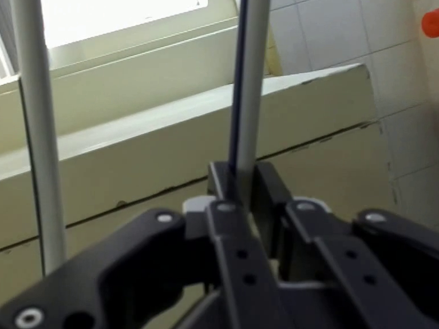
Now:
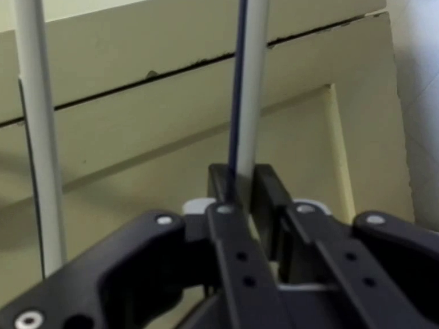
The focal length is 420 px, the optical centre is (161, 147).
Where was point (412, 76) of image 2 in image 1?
out of view
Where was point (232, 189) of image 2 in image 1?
on the gripper
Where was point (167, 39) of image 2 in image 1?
[137, 171]
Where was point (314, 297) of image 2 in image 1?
on the gripper
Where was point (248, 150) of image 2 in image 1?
moved
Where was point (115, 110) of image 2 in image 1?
[90, 233]
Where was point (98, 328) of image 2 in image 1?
on the gripper
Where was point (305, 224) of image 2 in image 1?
on the gripper
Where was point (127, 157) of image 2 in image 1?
hidden
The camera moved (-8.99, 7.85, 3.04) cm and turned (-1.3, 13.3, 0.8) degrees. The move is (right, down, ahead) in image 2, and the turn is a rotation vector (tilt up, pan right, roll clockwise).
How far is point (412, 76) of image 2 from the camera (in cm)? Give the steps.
Match in image 1: out of view, so can't triangulate
Depth by eye ≈ 69.8 cm
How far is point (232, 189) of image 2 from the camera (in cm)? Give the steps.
Match in image 1: it moves with the camera, so can't triangulate
Depth by eye ≈ 14.4 cm
